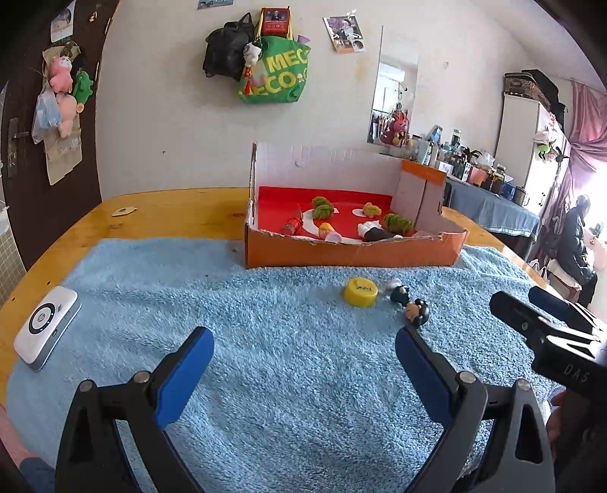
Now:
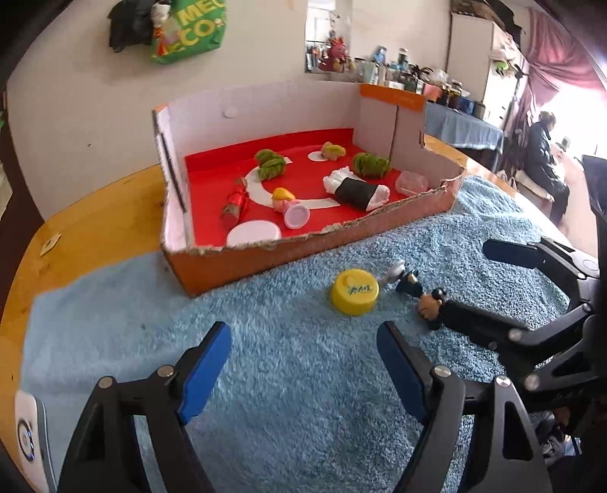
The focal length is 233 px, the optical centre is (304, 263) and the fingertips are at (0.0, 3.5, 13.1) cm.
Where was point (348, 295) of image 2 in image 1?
[355, 289]
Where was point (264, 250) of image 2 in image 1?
[309, 244]
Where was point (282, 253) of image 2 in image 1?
[319, 253]
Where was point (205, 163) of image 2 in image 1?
[274, 195]
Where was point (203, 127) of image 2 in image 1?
[277, 168]
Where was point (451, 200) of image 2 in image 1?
[454, 256]
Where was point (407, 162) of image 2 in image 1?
[427, 227]
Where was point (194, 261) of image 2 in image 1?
[264, 239]
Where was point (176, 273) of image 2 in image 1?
[246, 248]
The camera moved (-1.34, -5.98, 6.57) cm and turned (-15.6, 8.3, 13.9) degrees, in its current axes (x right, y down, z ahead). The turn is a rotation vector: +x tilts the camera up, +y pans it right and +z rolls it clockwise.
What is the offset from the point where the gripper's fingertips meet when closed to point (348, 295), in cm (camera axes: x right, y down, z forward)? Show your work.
Match in image 1: (355, 289)
Lens distortion: small
With the camera's turn undone = (355, 289) rotated by (15.6, -8.3, -13.9) degrees = (318, 217)
Parallax in y = 217 - 295 = -78 px
Pixels from centre = 217 - 263 = -46 px
Depth = (focal length * move down - pixels from centre * move ahead) / parallax = (233 * (-5.98) - (-46) * 6.57) / (-78) = (-1393.34 - (-302.22)) / (-78) = -1091.12 / (-78) = 14.0 cm
Right of the camera = (x - centre x) * depth / focal length = (348 - 304) * 14.0 / 233 = 2.6 cm
Down from the camera = (y - centre y) * depth / focal length = (295 - 263) * 14.0 / 233 = 1.9 cm
From the fingertips = (right, down, depth) - fingertips = (2.6, 1.9, 14.0) - (0.0, 3.5, 13.1) = (2.6, -1.6, 0.9) cm
Is that point where the fingertips would close? maybe
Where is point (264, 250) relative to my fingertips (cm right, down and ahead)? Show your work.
Match in image 1: (309, 244)
Lens distortion: small
With the camera's turn undone = (309, 244) rotated by (15.6, -8.3, -13.9) degrees = (261, 181)
Parallax in y = 181 - 250 = -69 px
Pixels from centre = 181 - 263 = -82 px
Depth = (focal length * move down - pixels from centre * move ahead) / parallax = (233 * (-5.98) - (-82) * 6.57) / (-69) = (-1393.34 - (-538.74)) / (-69) = -854.6 / (-69) = 12.4 cm
Right of the camera = (x - centre x) * depth / focal length = (264 - 304) * 12.4 / 233 = -2.1 cm
Down from the camera = (y - centre y) * depth / focal length = (250 - 263) * 12.4 / 233 = -0.7 cm
From the fingertips = (right, down, depth) - fingertips = (-2.1, -0.7, 12.4) - (0.0, 3.5, 13.1) = (-2.1, -4.2, -0.7) cm
Is that point where the fingertips would close? no
